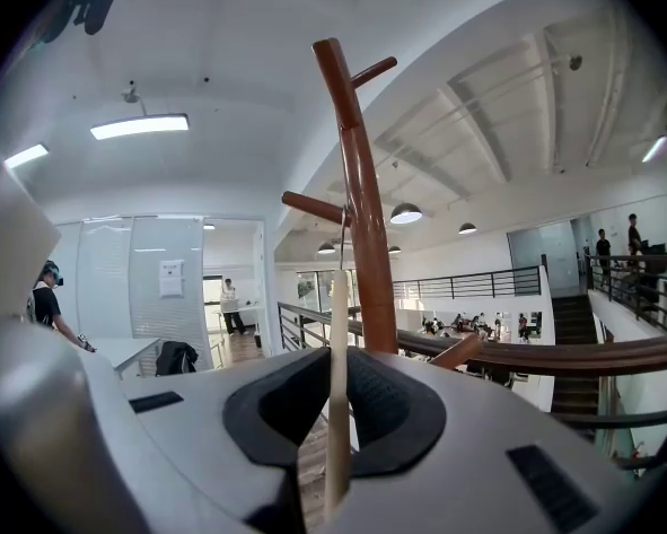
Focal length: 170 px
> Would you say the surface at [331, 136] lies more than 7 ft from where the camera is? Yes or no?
No
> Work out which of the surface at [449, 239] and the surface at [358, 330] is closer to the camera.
The surface at [358, 330]
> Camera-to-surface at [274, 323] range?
Approx. 8 ft
